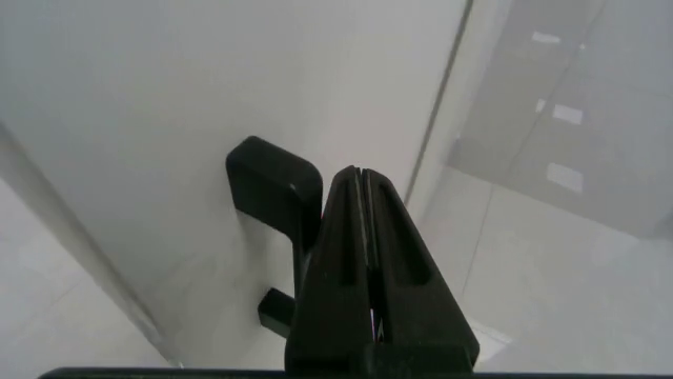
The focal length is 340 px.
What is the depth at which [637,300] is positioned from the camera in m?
0.885

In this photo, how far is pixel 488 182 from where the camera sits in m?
1.149

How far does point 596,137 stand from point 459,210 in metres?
0.411

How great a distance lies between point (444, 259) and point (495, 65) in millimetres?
546

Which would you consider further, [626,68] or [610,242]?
[610,242]

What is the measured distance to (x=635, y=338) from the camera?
80.7cm

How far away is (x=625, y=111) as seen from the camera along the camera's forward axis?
2.768 ft

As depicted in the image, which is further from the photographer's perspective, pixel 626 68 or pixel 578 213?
pixel 578 213

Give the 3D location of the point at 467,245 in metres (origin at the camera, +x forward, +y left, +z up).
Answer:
(0.976, -0.383, -0.160)

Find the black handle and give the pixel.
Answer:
(276, 184)

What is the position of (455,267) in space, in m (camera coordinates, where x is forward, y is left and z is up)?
(0.918, -0.330, -0.210)

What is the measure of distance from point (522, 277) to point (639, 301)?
0.995 feet

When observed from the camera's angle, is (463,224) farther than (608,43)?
Yes

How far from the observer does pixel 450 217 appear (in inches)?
41.48

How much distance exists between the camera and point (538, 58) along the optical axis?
86.0 cm

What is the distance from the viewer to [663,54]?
2.456ft

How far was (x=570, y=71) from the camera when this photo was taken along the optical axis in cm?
84.7

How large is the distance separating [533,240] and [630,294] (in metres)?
0.258
